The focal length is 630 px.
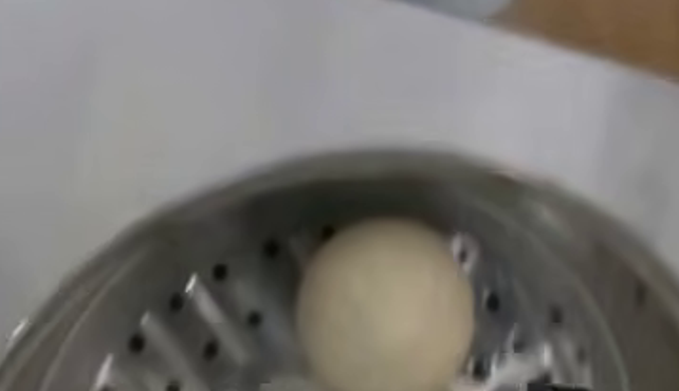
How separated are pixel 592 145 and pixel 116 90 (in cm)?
32.4

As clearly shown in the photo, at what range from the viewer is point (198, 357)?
0.853 ft

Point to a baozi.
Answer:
(385, 314)

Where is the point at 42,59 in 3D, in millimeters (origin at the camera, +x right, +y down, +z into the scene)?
(-175, -79, 386)

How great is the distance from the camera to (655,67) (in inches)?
49.80

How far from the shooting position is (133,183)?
0.397 meters

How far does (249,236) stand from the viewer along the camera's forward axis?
0.258m

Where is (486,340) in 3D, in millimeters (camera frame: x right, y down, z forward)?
(68, 67, 280)

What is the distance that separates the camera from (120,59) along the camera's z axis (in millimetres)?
393

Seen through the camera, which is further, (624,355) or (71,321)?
(624,355)

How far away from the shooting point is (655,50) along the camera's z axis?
4.147 ft

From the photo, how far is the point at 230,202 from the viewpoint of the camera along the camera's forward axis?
24.5cm

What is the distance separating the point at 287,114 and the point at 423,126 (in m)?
0.092

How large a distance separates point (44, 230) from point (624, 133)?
0.400m

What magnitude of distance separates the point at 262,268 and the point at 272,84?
0.179 m

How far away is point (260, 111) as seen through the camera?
0.409 meters

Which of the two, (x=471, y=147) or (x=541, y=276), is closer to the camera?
(x=541, y=276)

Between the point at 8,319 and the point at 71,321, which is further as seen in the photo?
the point at 8,319
